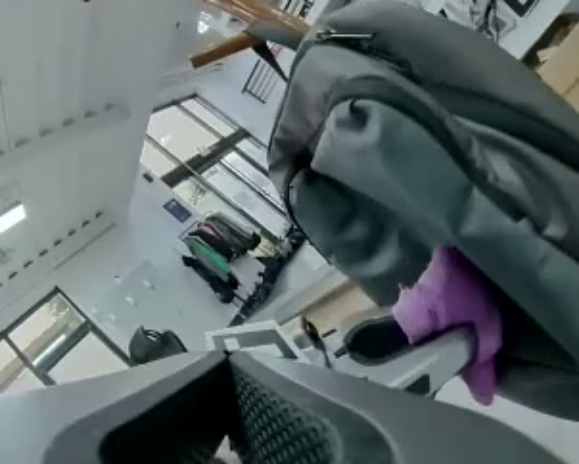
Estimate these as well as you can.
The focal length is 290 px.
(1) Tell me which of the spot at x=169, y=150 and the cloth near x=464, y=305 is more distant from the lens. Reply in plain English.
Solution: It's the spot at x=169, y=150.
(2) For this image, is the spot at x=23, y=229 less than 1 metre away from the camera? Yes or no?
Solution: no
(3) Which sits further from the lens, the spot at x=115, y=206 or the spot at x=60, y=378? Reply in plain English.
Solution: The more distant is the spot at x=115, y=206.
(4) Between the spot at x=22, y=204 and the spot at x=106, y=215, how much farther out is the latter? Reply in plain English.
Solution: The spot at x=106, y=215 is farther by 2.08 metres.
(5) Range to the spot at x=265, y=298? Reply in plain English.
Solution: Its depth is about 4.01 metres.
